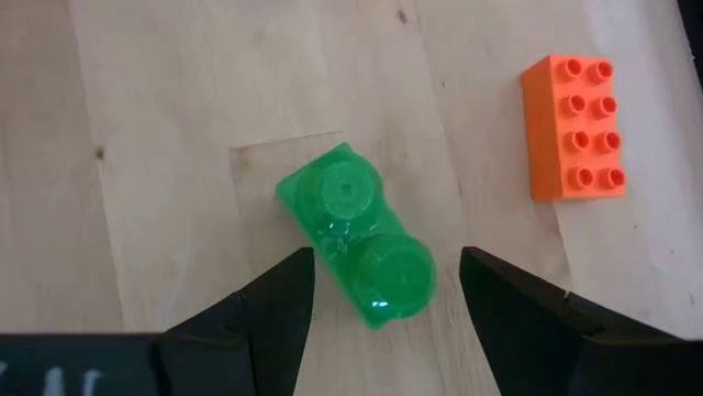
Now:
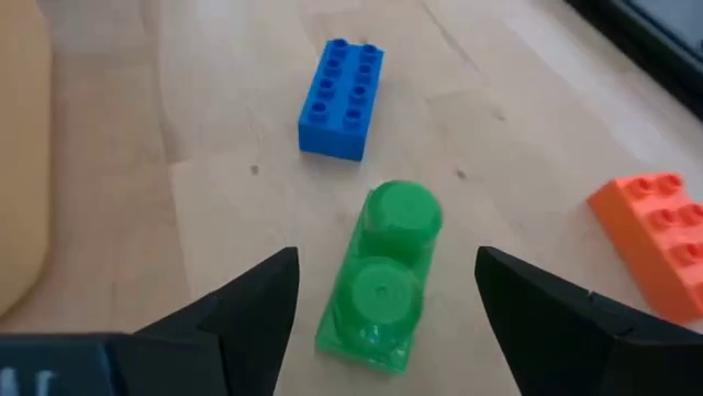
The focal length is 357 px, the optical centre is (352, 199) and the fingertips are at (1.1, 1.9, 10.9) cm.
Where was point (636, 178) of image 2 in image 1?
[569, 59]
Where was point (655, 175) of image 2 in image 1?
[590, 59]
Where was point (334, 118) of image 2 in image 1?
out of view
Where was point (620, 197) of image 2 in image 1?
[548, 76]
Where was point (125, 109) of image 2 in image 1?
out of view
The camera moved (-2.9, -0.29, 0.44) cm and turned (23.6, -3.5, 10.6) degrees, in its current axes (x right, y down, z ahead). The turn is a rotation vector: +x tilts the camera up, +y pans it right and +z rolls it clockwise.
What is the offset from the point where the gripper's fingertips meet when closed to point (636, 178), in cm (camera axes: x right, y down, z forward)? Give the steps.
Match in image 1: (569, 59)
Lens distortion: small
Corrected for the turn = (569, 59) rotated by (-23.6, 3.5, -10.6) degrees = (563, 173)
Shift in x = 563 − 636 = -73 px
Pixels from centre = 563 − 352 = 211 px
Depth = (focal length × move right − pixels from centre × move ahead) / shift = (357 × (-2.9) − 211 × 0.44) / (-73) = (-1035.3 − 92.84) / (-73) = -1128.14 / (-73) = 15.5 cm
Right of the camera ≈ 12.5 cm
Down from the camera ≈ -0.9 cm
From the fingertips = (right, down, depth) − fingertips = (12.5, -0.9, 15.5) − (1.1, 1.9, 10.9) = (11.4, -2.8, 4.6) cm
Between the fingers? no
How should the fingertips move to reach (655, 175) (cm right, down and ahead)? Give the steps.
Match in image 1: (590, 59)
Lens distortion: small
Corrected for the turn = (590, 59) rotated by (-23.6, 3.5, -10.6) degrees = (583, 169)
Shift in x = 583 − 655 = -72 px
Pixels from centre = 583 − 352 = 231 px
Depth = (focal length × move right − pixels from centre × move ahead) / shift = (357 × (-2.9) − 231 × 0.44) / (-72) = (-1035.3 − 101.64) / (-72) = -1136.94 / (-72) = 15.8 cm
Right of the camera = (x − centre x) × depth / focal length = (655 − 352) × 15.8 / 357 = 13.4 cm
Down from the camera = (y − centre y) × depth / focal length = (175 − 199) × 15.8 / 357 = -1.1 cm
From the fingertips = (right, down, depth) − fingertips = (13.4, -1.1, 15.8) − (1.1, 1.9, 10.9) = (12.3, -3.0, 4.9) cm
Between the fingers? no
